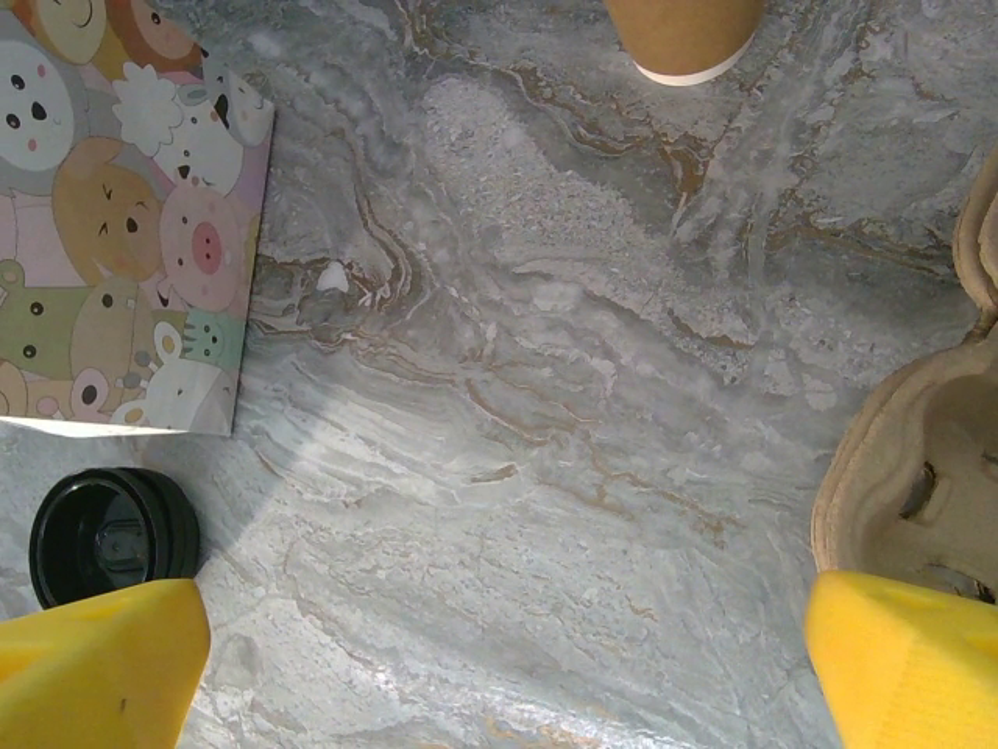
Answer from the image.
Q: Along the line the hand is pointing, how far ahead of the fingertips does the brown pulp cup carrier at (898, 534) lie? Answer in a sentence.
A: The along-axis distance from the fingertips to the brown pulp cup carrier at (898, 534) works out to 104 mm.
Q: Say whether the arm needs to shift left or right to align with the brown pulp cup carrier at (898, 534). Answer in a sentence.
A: To center on the brown pulp cup carrier at (898, 534), the arm must translate right.
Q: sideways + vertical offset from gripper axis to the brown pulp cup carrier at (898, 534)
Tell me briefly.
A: It's 144 mm to the right and 74 mm down.
